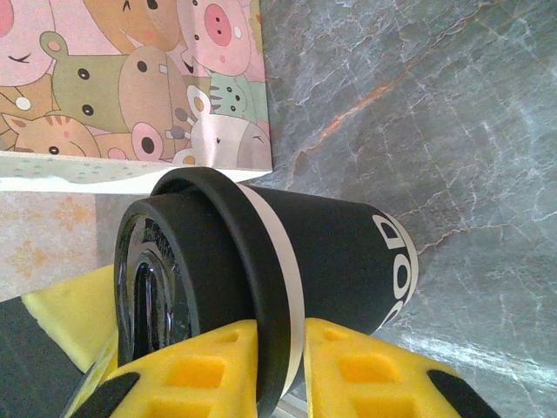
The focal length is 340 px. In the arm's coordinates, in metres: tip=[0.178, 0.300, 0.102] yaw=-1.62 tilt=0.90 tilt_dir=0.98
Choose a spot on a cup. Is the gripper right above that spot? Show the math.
Cup: pixel (338, 248)
Going straight down, the gripper lands at: (358, 305)
Error right in the picture ≈ -0.003 m
Error up in the picture ≈ 0.021 m
Picture right, in the arm's axes = (cos(yaw), sin(yaw)) = (cos(-1.62), sin(-1.62)) = (-0.049, -0.999)
Picture up, in the arm's axes = (-sin(yaw), cos(yaw)) = (0.999, -0.049)
Move = error right × picture right + error up × picture up = -0.003 × (-0.049, -0.999) + 0.021 × (0.999, -0.049) = (0.021, 0.002) m
New position = tip + move = (0.178, 0.300) + (0.021, 0.002) = (0.199, 0.302) m
Length of the move = √(0.021² + 0.002²) = 0.021 m
Lined up (within 0.02 m)? 0.021 ≥ 0.02, so no
